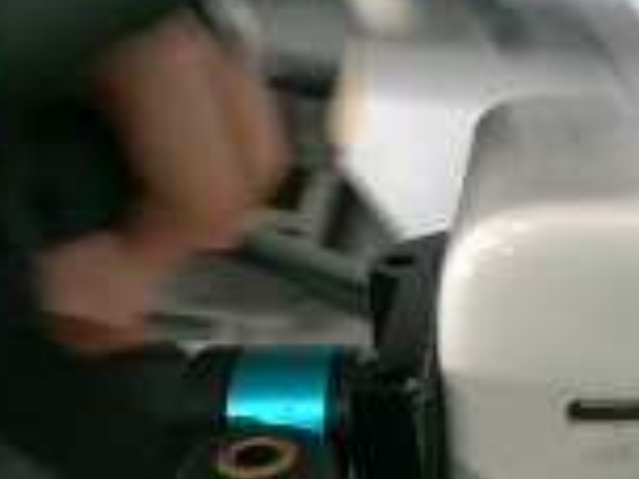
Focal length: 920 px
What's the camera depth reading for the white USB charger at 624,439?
0.080 m.
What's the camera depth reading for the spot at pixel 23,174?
0.148 m.
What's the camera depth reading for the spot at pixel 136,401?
0.135 m.
